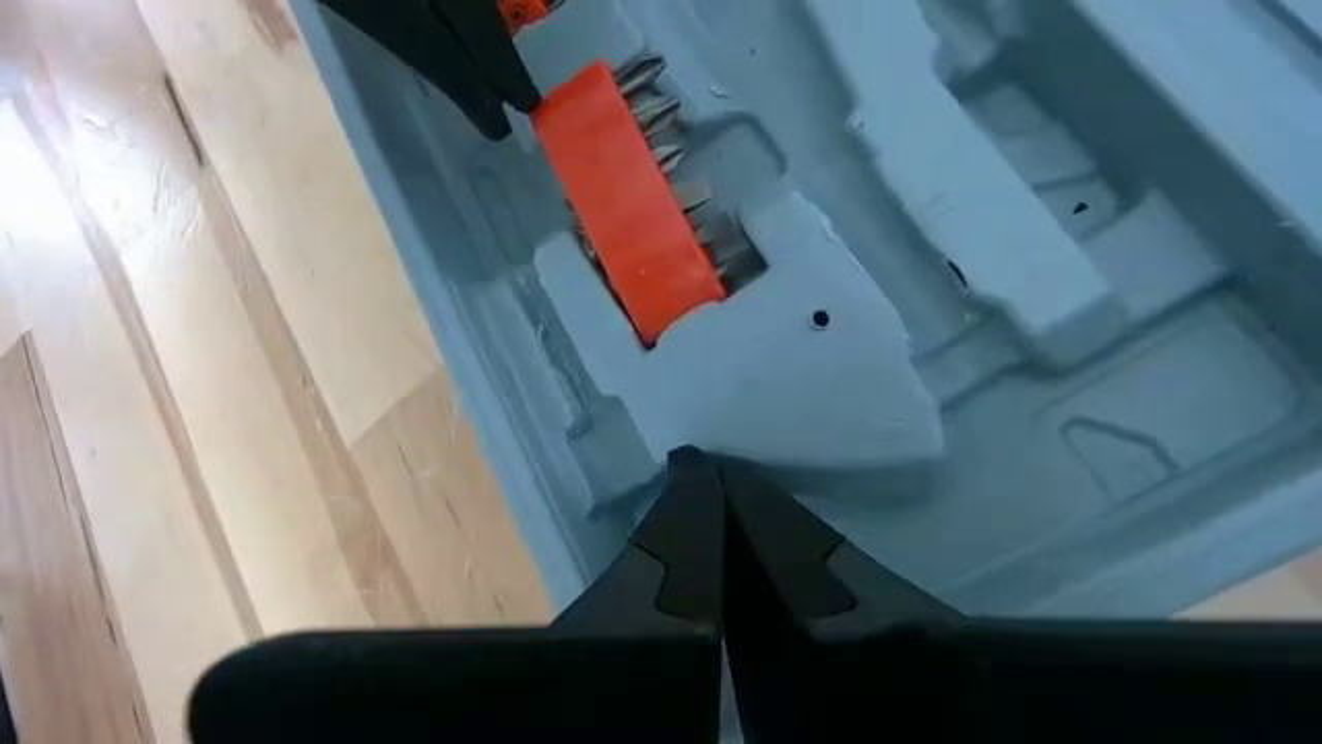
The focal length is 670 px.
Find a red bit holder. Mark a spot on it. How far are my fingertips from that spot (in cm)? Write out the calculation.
Where the fingertips would meet: at (721, 489), depth ≈ 10.9 cm
Red bit holder: at (657, 267), depth ≈ 11.2 cm
Ahead = object depth − fingertip depth = 11.2 − 10.9 = 0.3 cm
Right of the fingertips ≈ -1.0 cm
Down from the fingertips ≈ -3.6 cm
Distance = √(ahead² + right² + down²) = √(0.3² + (-1.0)² + (-3.6)²) = 3.7 cm
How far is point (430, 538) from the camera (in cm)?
14.8
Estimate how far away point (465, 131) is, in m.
0.14
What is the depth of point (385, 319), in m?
0.16
